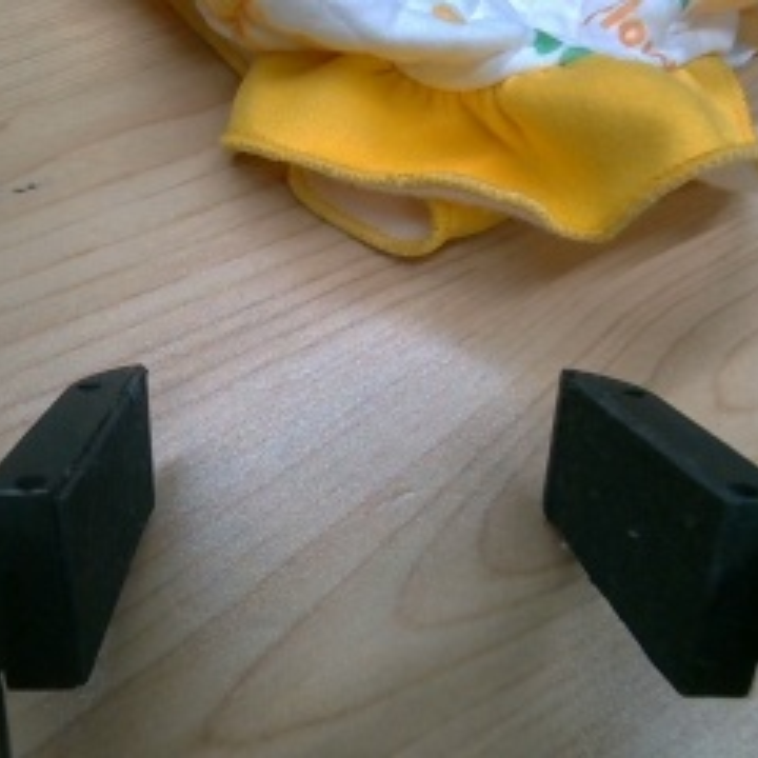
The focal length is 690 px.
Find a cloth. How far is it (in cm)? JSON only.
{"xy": [557, 150], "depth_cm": 11.2}
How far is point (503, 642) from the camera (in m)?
0.10
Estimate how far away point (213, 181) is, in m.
0.14
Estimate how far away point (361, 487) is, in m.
0.11
